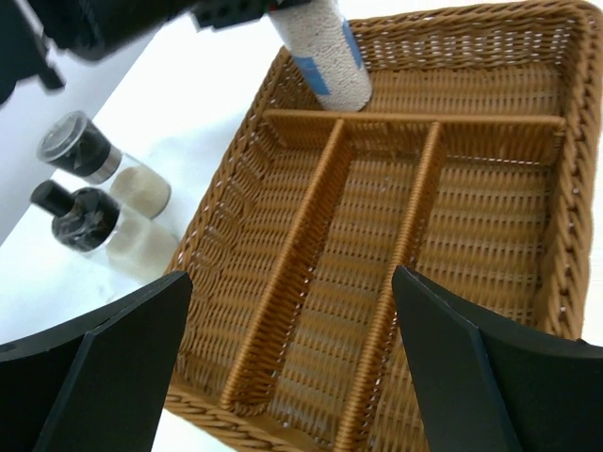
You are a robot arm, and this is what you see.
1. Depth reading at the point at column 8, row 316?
About 18.7 inches.
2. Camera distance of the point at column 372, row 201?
About 13.3 inches.
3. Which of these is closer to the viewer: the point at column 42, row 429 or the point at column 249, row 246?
The point at column 42, row 429.
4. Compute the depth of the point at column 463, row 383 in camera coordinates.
About 3.3 inches.
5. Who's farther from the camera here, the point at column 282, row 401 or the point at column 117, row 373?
The point at column 282, row 401.
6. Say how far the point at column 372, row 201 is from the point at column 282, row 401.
About 7.3 inches.
